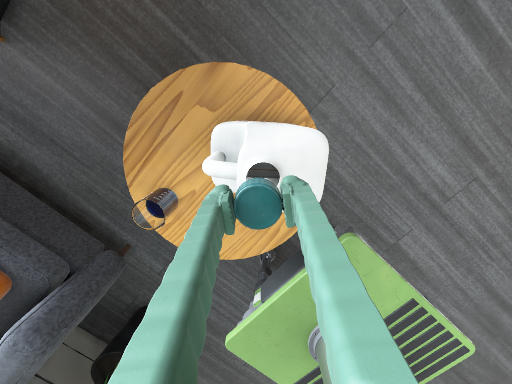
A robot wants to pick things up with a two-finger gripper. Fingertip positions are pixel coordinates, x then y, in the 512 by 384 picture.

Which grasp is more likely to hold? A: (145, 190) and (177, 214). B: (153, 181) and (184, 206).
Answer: A

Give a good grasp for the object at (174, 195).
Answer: [[153, 188], [175, 216]]

